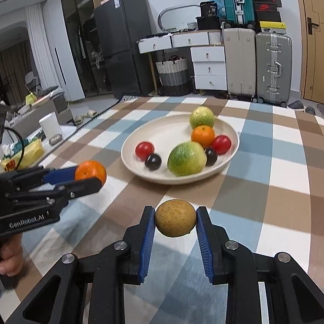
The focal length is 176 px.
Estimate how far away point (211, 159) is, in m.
0.254
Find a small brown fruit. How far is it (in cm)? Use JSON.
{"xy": [175, 218], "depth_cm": 11.0}
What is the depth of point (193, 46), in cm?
145.3
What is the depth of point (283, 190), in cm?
20.7
